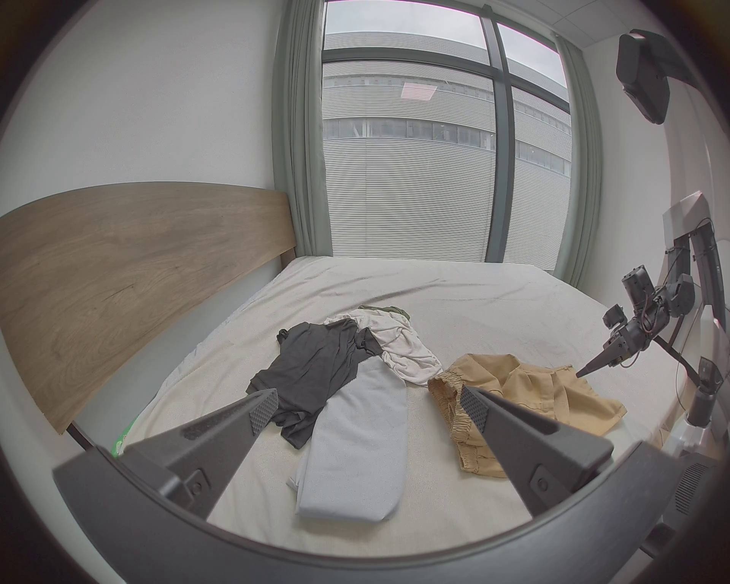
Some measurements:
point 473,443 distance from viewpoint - 24 cm
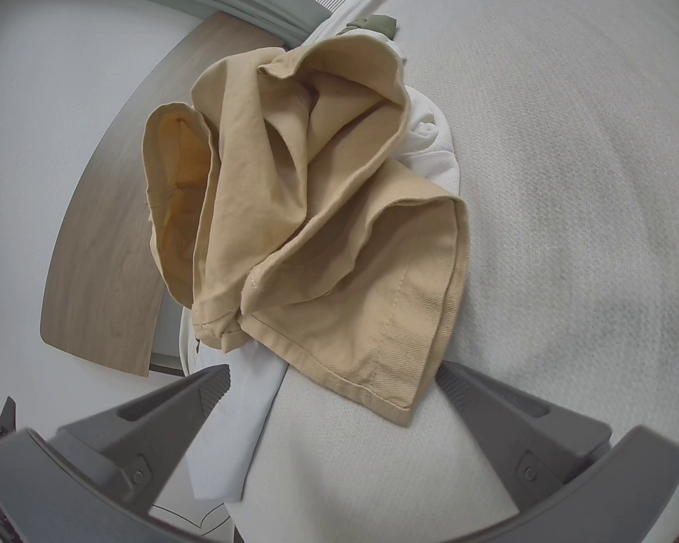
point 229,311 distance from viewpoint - 13 cm
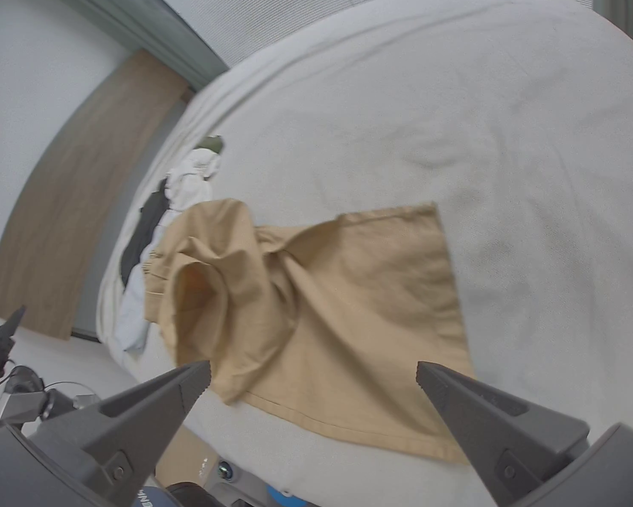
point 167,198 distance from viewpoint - 50 cm
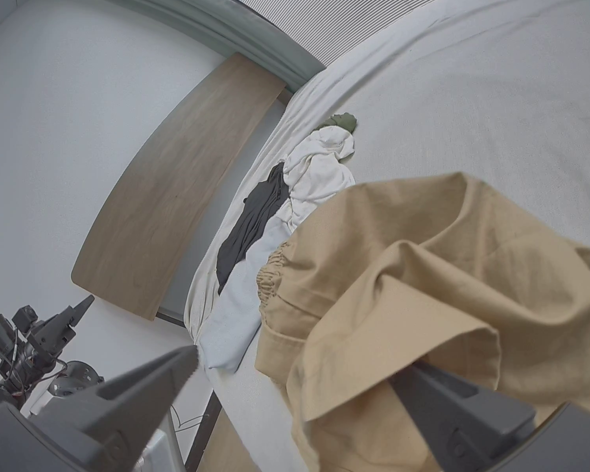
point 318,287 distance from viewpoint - 15 cm
